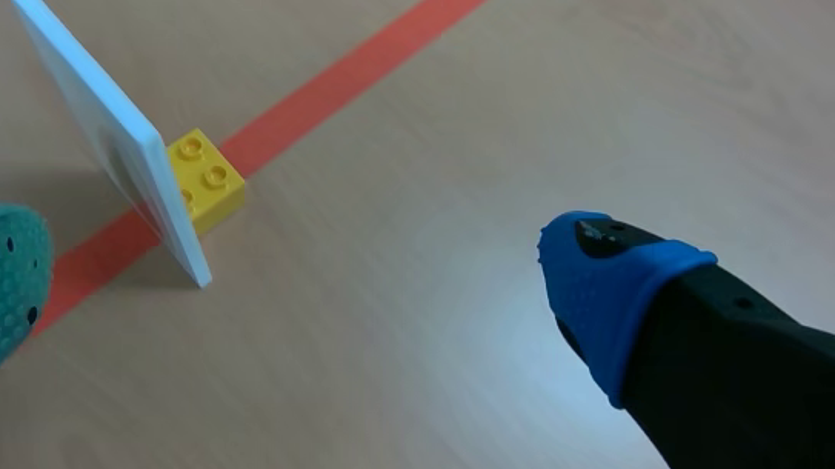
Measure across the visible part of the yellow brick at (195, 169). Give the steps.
Real size ≈ 3.6 cm
Opposite edges: (177, 142), (226, 216)
Size in the image = √((226 - 177)² + (216 - 142)²) = 89 px
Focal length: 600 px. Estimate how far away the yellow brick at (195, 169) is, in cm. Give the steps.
Distance = focal length × real size / size in the image = 600 × 3.6 / 89 = 24.3 cm
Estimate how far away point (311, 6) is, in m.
0.296
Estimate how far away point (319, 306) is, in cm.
24.7
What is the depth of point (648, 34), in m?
0.308
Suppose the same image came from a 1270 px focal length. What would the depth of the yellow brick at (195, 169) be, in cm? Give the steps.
Distance = focal length × real size / size in the image = 1270 × 3.6 / 89 = 51.4 cm
